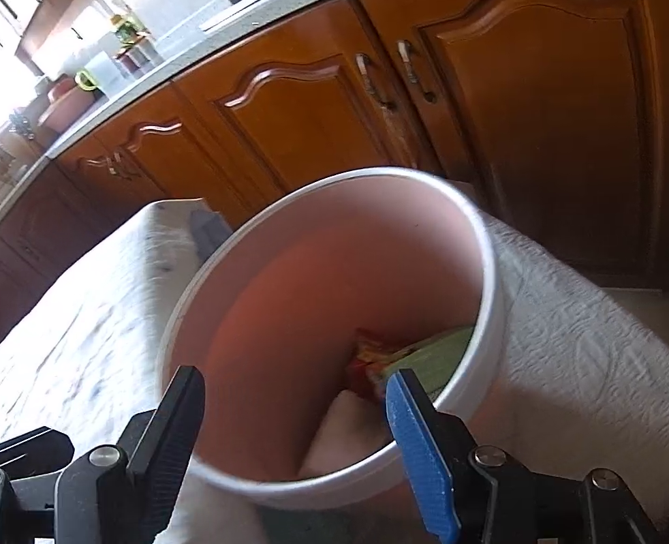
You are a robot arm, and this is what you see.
Q: How far is the point at column 46, row 276 located from the point at column 137, row 398?
[A] 2667 mm
[B] 1417 mm
[C] 753 mm
A: B
Q: Can you tell if the point at column 245, row 236 is closer to the camera than the point at column 329, row 376?
[A] No
[B] Yes
A: B
Q: Given the point at column 510, row 123 and the point at column 46, row 276, return the one farther from the camera.
[A] the point at column 510, row 123
[B] the point at column 46, row 276
A: B
Q: Depth to the point at column 137, row 398, please.
[A] 75 mm
[B] 140 mm
[C] 261 mm
[D] 40 mm
A: C
Q: Compute the depth of the point at column 558, row 58 in camera coordinates.
[A] 643 mm
[B] 450 mm
A: B
Q: Checking: how far is the point at column 576, row 148 from my camera right now?
[A] 551 mm
[B] 384 mm
A: A
